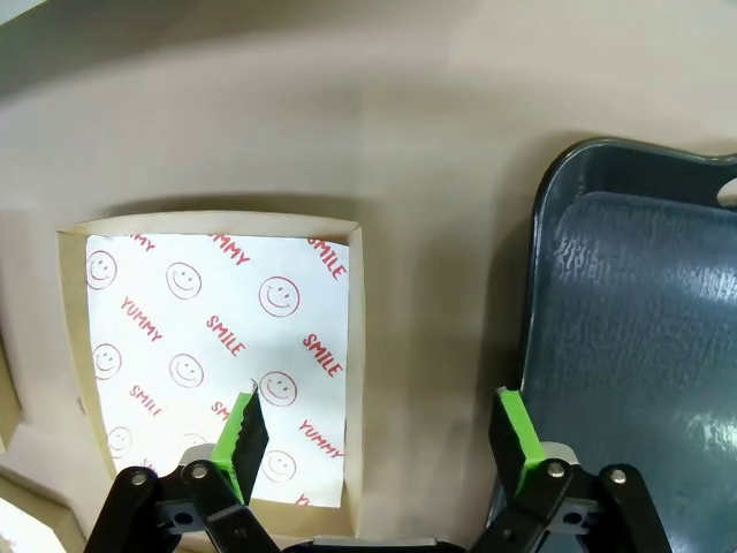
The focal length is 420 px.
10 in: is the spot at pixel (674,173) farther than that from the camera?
nope
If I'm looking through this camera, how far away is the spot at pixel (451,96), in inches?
Roughly 5.8 in.
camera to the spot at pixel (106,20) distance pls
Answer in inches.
Depth: 5.5 in.
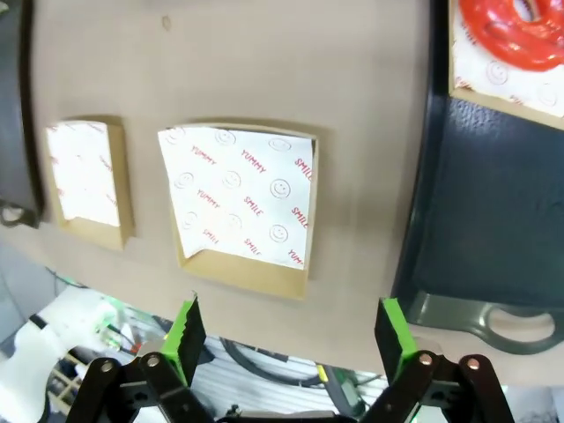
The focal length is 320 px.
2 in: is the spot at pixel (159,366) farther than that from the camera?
yep
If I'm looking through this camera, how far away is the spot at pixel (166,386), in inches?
Roughly 3.1 in.
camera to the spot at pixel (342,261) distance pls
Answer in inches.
Depth: 11.0 in.
